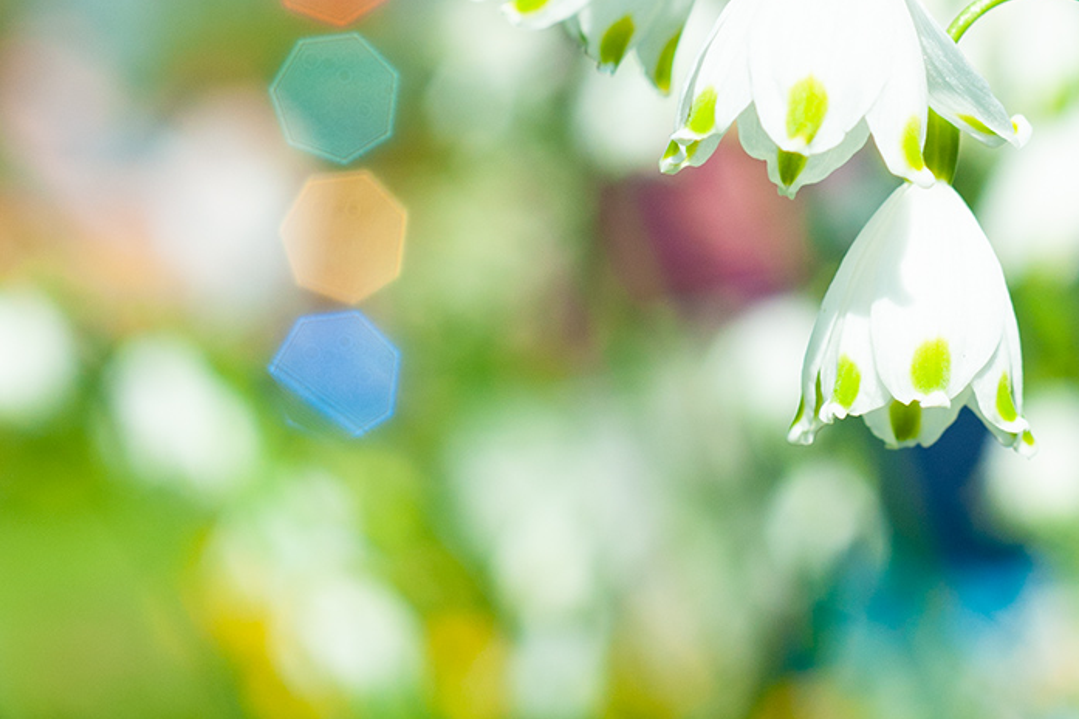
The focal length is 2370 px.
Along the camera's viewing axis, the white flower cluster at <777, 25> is 155 millimeters out.
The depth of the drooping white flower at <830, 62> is 155 millimeters.
